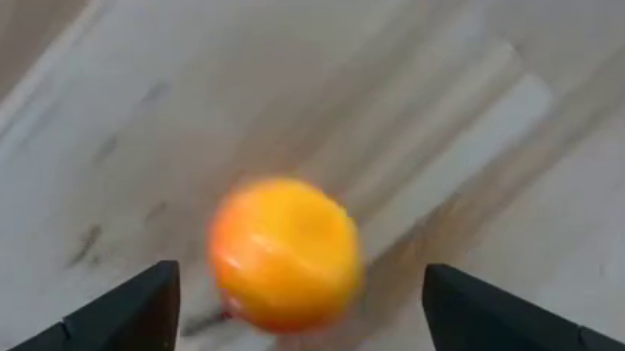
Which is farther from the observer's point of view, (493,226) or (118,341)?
(493,226)

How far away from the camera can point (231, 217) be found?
98mm

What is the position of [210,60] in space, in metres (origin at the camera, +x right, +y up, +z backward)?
(-0.023, 0.026, -0.108)

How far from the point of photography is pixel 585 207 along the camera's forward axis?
12.2 cm

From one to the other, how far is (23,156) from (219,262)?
0.187ft

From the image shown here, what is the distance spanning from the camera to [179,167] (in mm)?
113

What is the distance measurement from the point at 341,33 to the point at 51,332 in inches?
3.26

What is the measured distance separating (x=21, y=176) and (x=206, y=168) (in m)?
0.046

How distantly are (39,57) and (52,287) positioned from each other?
0.058 meters

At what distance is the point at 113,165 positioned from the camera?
0.111 metres

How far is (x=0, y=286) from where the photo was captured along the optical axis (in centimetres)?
11.5

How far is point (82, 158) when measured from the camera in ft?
0.362

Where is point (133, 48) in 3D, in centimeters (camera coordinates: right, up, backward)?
(-4.1, 2.9, -10.6)

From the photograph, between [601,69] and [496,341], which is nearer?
[496,341]

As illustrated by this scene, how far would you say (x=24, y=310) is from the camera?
117mm

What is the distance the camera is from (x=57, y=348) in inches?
2.38

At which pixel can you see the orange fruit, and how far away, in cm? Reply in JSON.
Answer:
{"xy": [284, 255], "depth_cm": 9.2}

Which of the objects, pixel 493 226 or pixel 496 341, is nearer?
pixel 496 341
